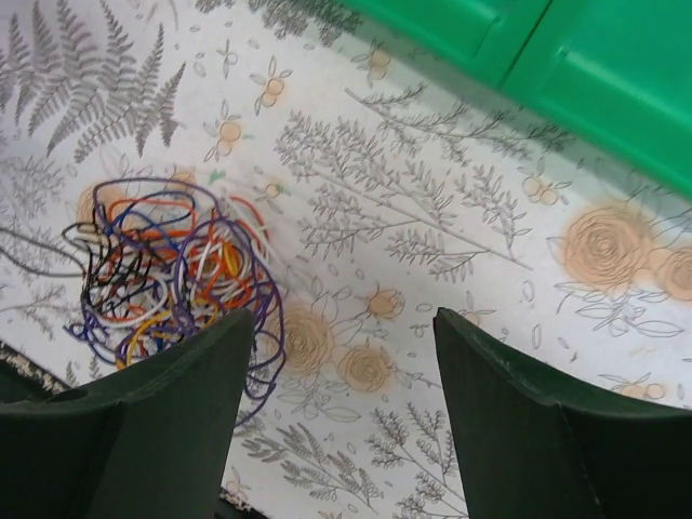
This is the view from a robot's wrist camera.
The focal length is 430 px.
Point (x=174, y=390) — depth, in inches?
about 3.3 in
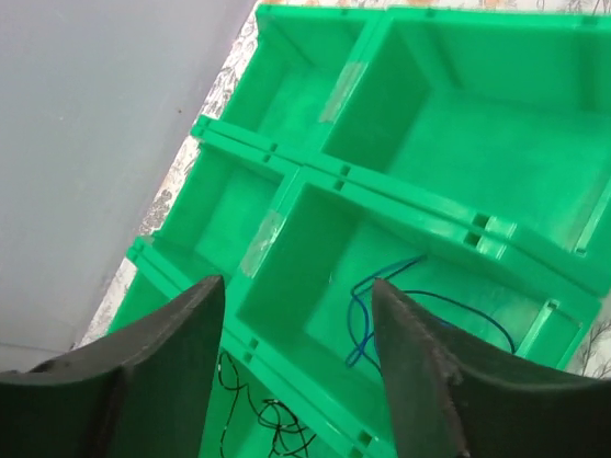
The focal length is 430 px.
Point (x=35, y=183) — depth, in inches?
about 17.4 in
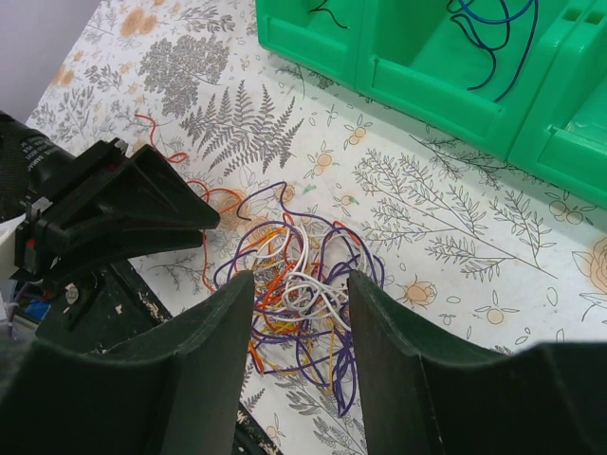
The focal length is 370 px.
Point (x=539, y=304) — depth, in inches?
about 8.6 in
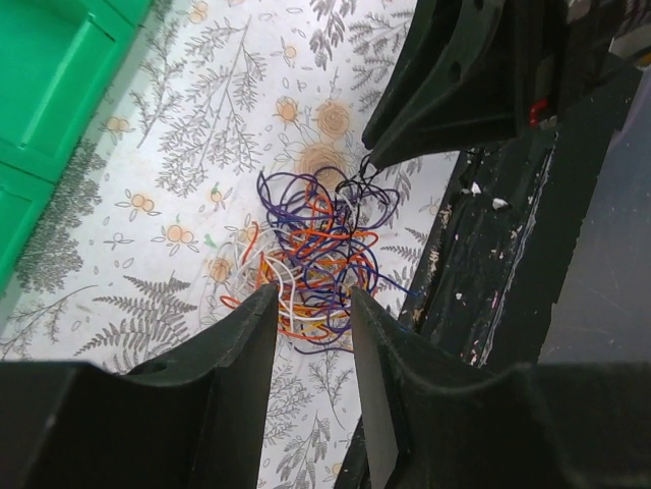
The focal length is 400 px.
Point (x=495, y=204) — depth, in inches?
about 14.2 in
